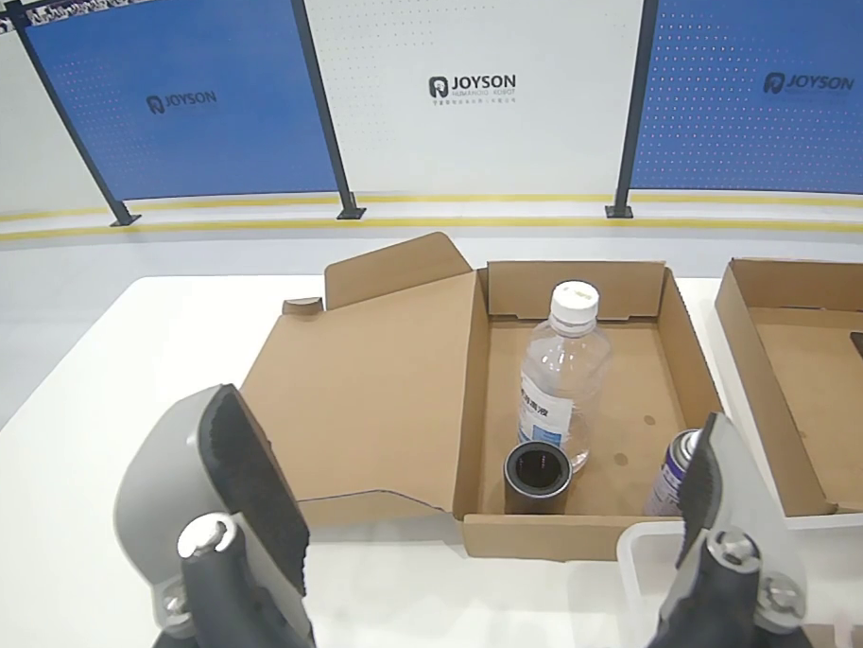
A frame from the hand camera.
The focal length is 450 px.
Q1. Jaw opening for the black cylinder located at (536, 479), in millimetres? Digits only.
A1. 50

Q2. distance the spray can located at (670, 467) and the black cylinder located at (536, 479)
Use millimetres. Digits only.
A2. 97

